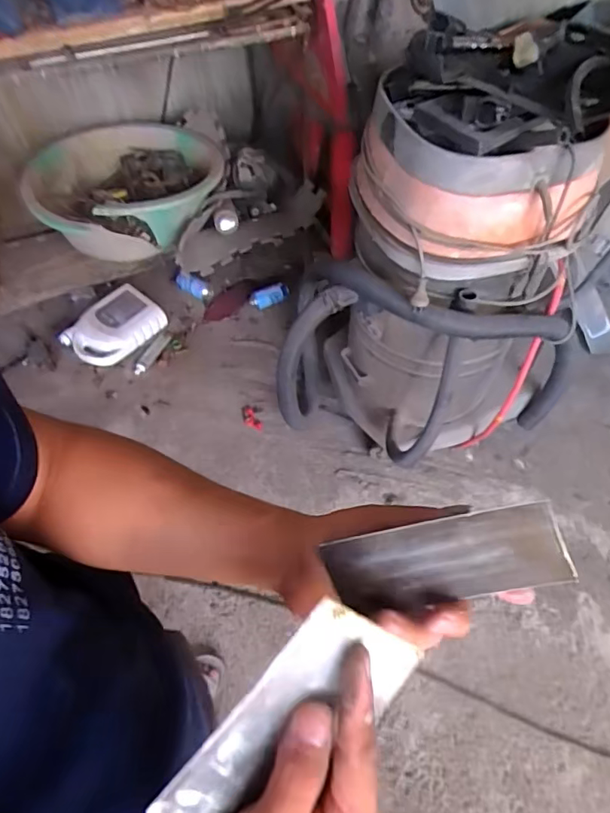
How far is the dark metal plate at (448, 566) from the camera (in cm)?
31.2
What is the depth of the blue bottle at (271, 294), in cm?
185.7
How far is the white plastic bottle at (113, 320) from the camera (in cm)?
170.2
